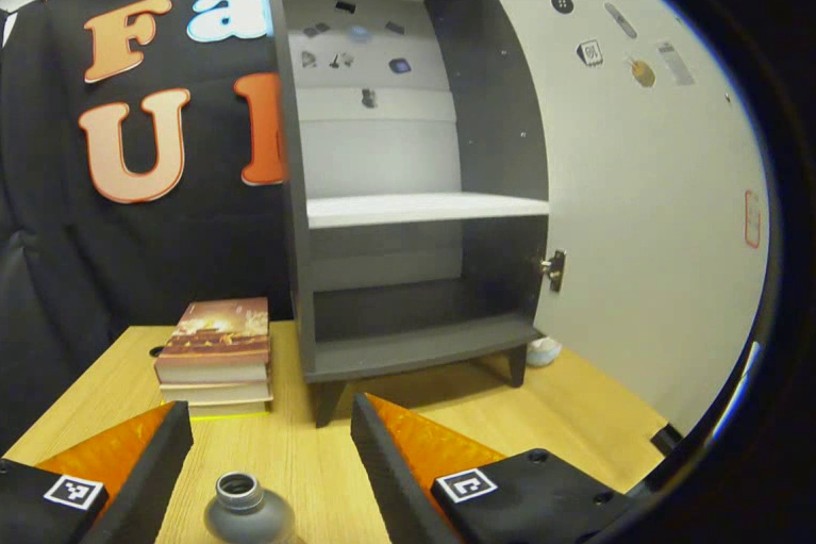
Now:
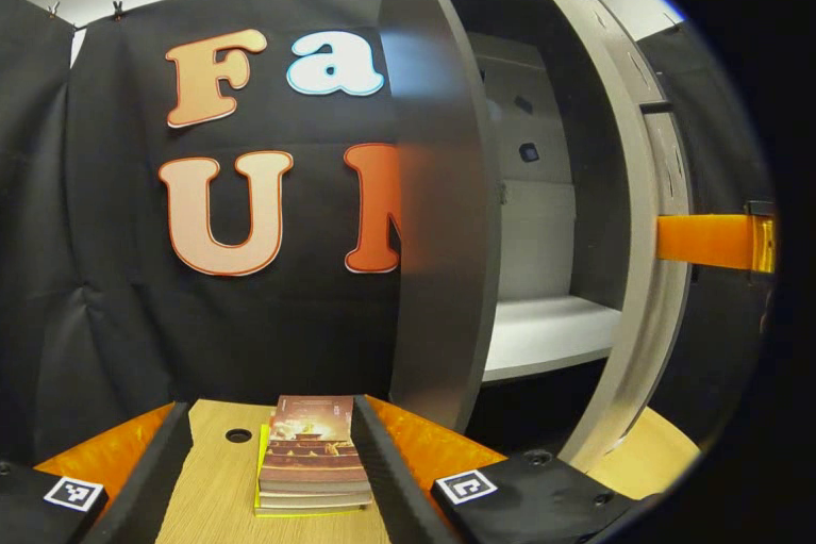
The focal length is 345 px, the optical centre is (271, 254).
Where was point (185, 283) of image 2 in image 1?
[107, 216]
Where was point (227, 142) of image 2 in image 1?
[135, 88]
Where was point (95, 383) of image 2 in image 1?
[37, 321]
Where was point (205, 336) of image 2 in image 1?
[127, 262]
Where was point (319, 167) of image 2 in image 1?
[214, 99]
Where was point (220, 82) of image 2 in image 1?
[130, 41]
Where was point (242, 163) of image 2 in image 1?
[147, 103]
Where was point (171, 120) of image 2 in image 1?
[88, 77]
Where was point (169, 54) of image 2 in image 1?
[87, 24]
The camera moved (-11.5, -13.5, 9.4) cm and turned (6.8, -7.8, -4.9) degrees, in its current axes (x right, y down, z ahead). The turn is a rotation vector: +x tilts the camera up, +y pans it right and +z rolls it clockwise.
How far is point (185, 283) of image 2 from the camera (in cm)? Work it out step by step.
Match in image 1: (107, 216)
Lens distortion: too large to triangulate
Estimated depth: about 86.4 cm
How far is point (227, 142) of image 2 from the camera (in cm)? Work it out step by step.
Match in image 1: (135, 88)
Lens distortion: too large to triangulate
Estimated depth: about 81.3 cm
